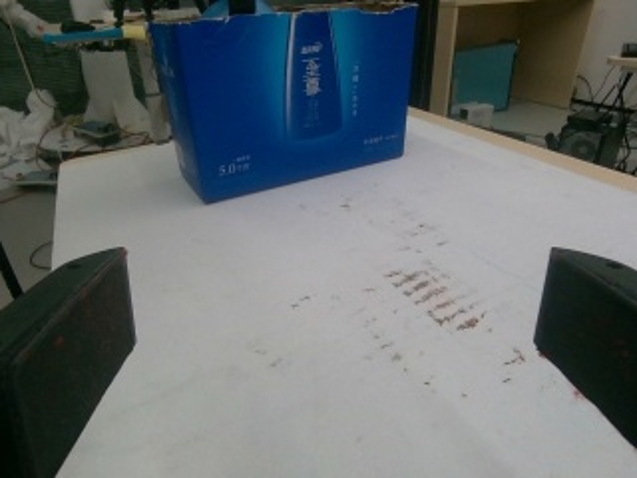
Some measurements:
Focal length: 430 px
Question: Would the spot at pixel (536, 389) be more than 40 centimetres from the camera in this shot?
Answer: no

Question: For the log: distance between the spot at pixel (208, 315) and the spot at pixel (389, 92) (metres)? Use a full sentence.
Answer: The direct distance between the spot at pixel (208, 315) and the spot at pixel (389, 92) works out to 0.367 metres.

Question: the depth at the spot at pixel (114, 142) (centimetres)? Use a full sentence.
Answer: The distance from the camera to the spot at pixel (114, 142) is 247.2 centimetres.

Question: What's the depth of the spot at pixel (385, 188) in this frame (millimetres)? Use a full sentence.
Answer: The distance between the lens and the spot at pixel (385, 188) is 514 millimetres.

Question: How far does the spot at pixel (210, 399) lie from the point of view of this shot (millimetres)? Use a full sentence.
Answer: In this image, the depth of the spot at pixel (210, 399) is roughly 260 millimetres.

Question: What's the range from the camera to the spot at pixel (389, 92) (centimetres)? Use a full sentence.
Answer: The spot at pixel (389, 92) sits 54.6 centimetres from the camera.

